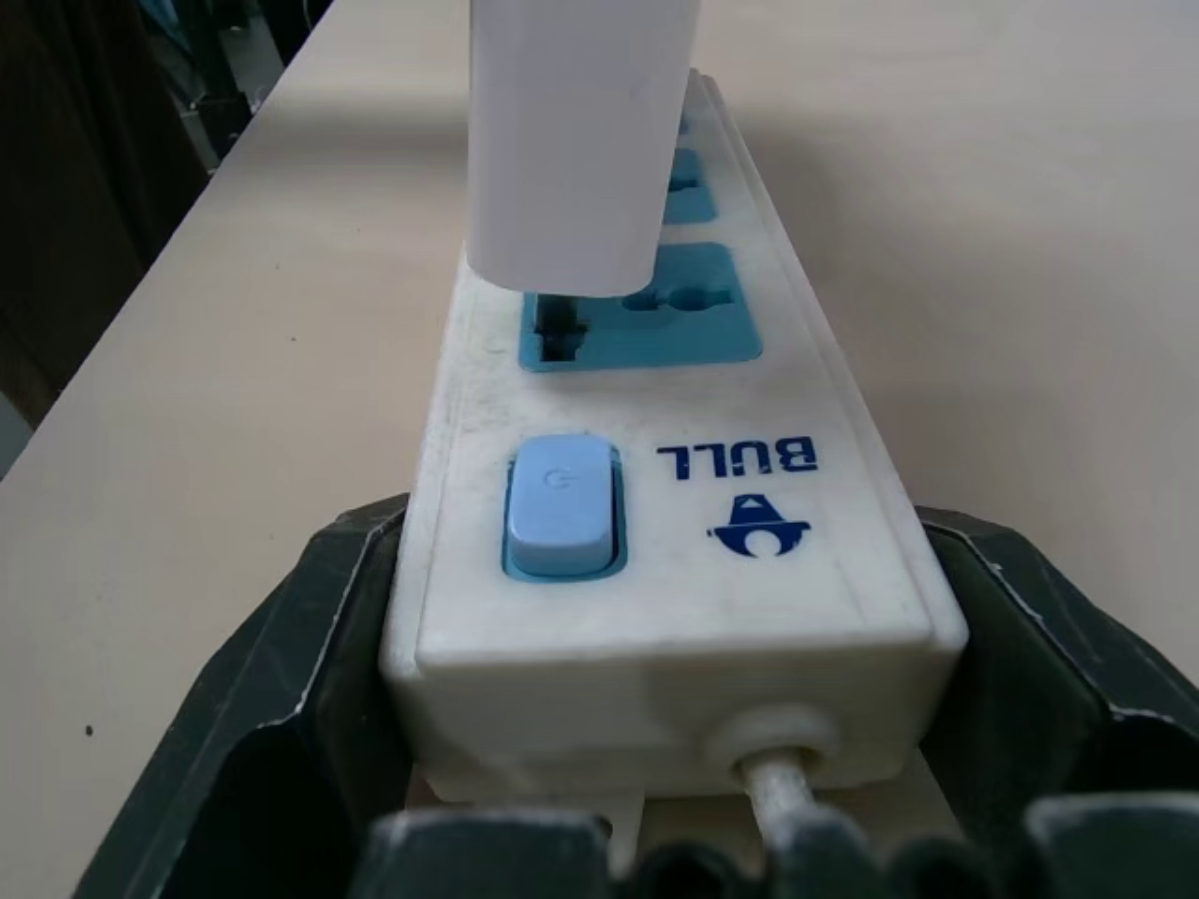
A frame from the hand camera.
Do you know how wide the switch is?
1.0 cm.
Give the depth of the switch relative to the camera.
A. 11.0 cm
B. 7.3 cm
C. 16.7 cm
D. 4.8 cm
B.
